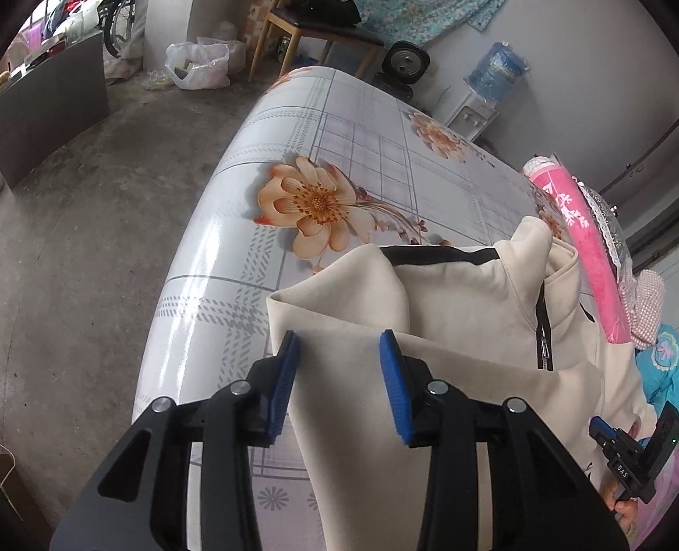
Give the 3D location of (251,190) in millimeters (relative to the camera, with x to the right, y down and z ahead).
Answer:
(-57, -55, 161)

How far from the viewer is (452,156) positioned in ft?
1.007

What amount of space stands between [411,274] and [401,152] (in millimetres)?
156

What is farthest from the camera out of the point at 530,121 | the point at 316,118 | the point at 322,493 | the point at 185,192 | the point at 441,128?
the point at 530,121

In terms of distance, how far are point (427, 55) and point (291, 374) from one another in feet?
5.352

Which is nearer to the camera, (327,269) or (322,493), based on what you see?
(322,493)

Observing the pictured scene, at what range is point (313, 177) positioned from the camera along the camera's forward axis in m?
0.182

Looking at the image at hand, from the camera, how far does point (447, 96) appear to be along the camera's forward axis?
1311 millimetres

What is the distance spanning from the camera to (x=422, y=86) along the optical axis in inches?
52.79

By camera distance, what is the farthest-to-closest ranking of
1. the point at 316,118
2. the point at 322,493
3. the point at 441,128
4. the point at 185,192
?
1. the point at 185,192
2. the point at 441,128
3. the point at 316,118
4. the point at 322,493

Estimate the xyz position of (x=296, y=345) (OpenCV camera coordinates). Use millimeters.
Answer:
(-18, 29, 107)

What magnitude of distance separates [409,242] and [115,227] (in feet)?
2.429

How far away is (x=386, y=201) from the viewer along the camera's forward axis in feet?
0.676

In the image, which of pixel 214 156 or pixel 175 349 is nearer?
pixel 175 349

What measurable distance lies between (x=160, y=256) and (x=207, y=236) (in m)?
0.550

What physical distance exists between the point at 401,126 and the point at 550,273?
0.256 meters

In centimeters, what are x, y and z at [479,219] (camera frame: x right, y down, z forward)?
(15.3, -6.2, 26.2)

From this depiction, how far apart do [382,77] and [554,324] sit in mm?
1488

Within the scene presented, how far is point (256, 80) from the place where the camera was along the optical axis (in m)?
0.993

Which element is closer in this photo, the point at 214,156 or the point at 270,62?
the point at 214,156

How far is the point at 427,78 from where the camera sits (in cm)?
128.7

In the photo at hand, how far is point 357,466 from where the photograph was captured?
0.100m

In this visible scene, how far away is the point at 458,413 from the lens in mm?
64
